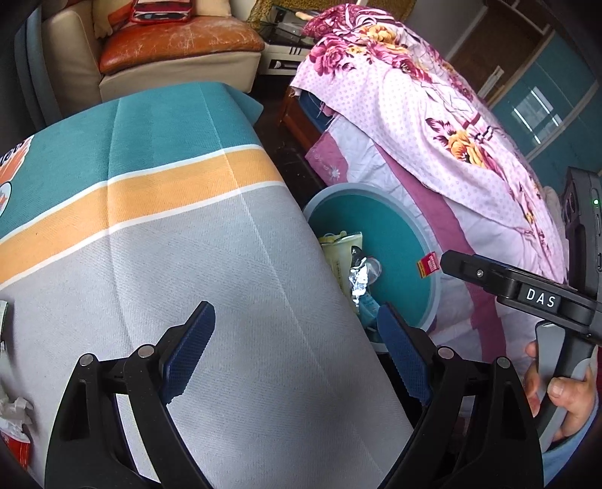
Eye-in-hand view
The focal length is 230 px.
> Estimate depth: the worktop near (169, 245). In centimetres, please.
Roughly 15 centimetres
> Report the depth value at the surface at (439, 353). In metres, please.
Roughly 0.07 metres
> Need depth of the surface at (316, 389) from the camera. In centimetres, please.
Roughly 14 centimetres
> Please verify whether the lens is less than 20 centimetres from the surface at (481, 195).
No
